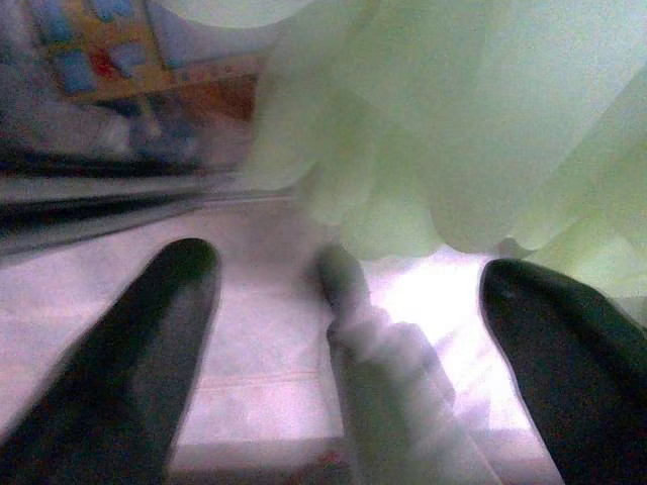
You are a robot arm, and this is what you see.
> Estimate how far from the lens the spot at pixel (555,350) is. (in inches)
2.9
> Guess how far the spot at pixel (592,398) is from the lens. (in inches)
2.6
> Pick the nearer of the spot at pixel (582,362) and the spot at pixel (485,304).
spot at pixel (582,362)
